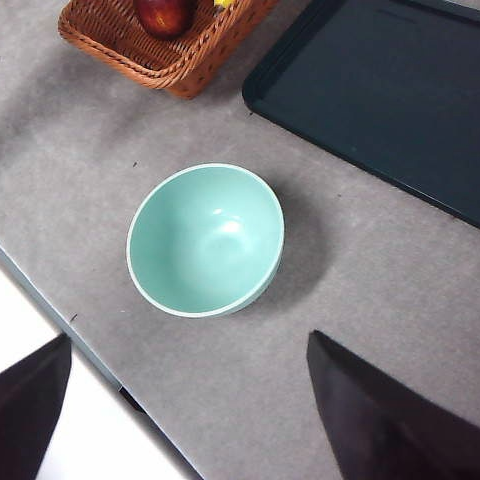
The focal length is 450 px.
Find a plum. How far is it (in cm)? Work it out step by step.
Pixel: (165, 15)
Edge pixels: (139, 20), (192, 20)
Apparent size = 192 - 139 = 53 px
True size ≈ 5.4 cm
Distance from the camera = focal length * true size / apparent size = 450 * 5.4 / 53 = 45.8 cm
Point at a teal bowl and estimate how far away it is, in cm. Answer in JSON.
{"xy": [207, 241], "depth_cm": 37.5}
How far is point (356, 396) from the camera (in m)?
0.092
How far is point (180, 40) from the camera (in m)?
0.475
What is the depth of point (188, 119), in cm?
44.2
